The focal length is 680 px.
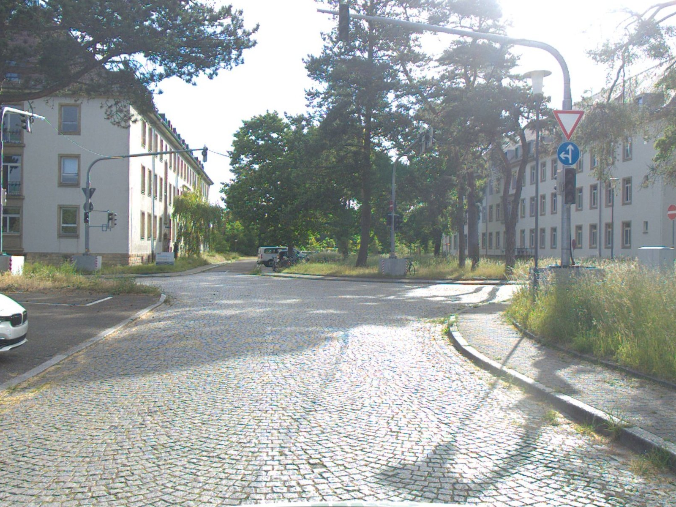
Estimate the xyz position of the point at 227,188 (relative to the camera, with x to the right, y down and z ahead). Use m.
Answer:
(-9.49, -5.32, 58.10)

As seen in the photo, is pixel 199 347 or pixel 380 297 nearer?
pixel 199 347

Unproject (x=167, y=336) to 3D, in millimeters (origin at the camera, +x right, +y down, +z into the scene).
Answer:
(-3123, 1439, 12459)

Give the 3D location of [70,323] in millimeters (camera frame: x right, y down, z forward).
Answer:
(-5467, 1371, 13877)

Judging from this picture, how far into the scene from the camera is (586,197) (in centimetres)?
6522

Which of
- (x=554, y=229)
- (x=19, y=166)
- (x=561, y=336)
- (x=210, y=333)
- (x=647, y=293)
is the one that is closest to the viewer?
(x=647, y=293)

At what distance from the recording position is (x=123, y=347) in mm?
11403

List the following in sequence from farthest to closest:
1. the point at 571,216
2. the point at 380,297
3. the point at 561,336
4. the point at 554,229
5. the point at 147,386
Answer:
the point at 554,229 > the point at 571,216 > the point at 380,297 > the point at 561,336 > the point at 147,386

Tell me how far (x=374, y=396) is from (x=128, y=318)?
9627mm

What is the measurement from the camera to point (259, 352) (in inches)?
406

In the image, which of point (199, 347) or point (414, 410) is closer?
point (414, 410)

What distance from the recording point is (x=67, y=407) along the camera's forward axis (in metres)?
6.84

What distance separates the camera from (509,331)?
1326 cm

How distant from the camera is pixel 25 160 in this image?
47.8m

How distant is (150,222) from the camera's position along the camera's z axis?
188ft

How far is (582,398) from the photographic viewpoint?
7157 millimetres

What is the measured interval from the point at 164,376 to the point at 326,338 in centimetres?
412

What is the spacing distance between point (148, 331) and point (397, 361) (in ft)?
18.5

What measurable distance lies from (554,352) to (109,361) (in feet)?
21.5

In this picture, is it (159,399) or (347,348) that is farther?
(347,348)

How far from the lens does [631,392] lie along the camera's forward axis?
24.3ft

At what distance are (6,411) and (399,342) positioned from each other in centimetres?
686

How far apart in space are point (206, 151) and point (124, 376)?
3266 cm
